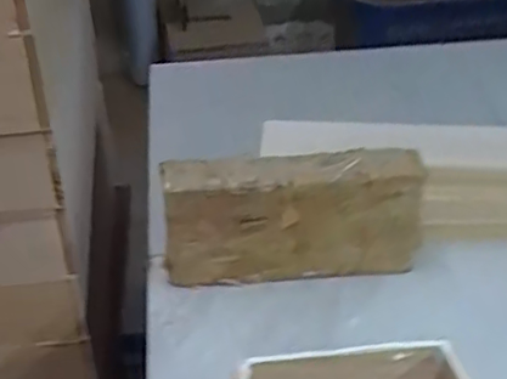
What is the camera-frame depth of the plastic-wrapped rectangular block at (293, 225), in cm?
60.5
